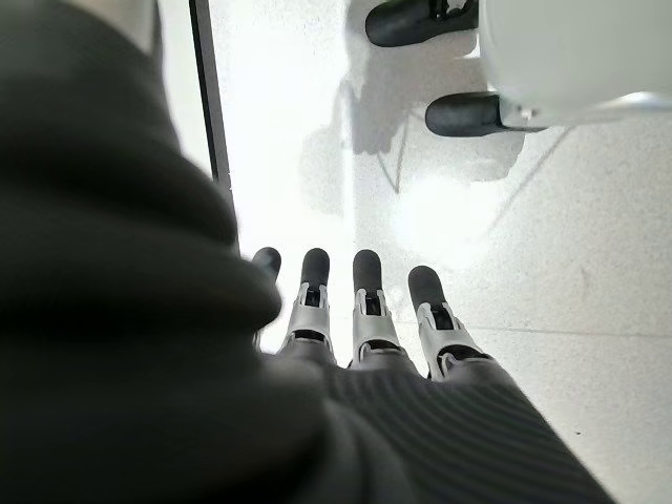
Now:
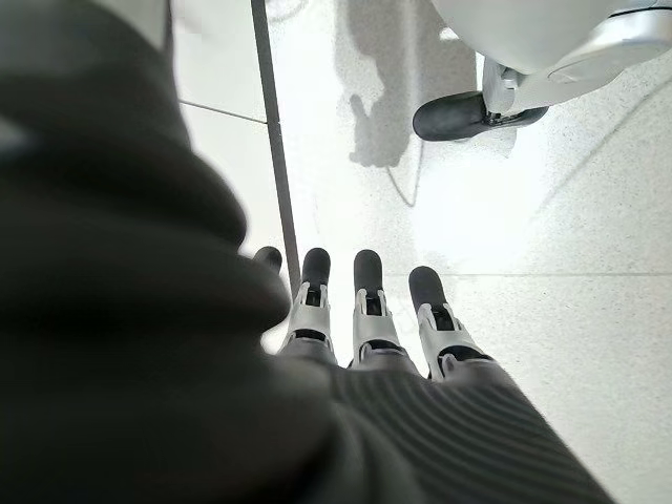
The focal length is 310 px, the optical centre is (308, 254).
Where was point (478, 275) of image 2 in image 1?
[403, 324]
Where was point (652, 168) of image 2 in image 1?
[544, 244]
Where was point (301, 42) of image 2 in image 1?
[250, 110]
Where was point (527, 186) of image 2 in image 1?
[442, 251]
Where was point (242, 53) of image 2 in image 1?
[189, 129]
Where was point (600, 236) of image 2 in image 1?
[501, 297]
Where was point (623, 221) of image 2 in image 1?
[519, 285]
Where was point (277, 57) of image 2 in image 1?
[228, 120]
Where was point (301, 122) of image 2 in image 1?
[250, 180]
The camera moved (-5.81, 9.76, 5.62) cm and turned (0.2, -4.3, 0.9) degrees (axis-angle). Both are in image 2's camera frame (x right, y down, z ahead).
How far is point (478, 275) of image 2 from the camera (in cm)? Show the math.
Same point in image 1: (403, 324)
Lens distortion: small
Without the rotation = (403, 324) rotated by (-0.2, 4.3, -0.9) degrees = (430, 325)
Disparity in y = 325 - 275 = 50 px
Pixels from centre = 325 - 254 = 71 px
Depth = (focal length * move down - pixels from centre * move ahead) / disparity = (310 * 9.76 - 71 * 5.62) / 50 = (3025.6 - 399.02) / 50 = 2626.58 / 50 = 52.5 cm
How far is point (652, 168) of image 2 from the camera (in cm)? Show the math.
Same point in image 1: (544, 244)
Lens distortion: too large to triangulate
Depth by eye ~ 41.6 cm
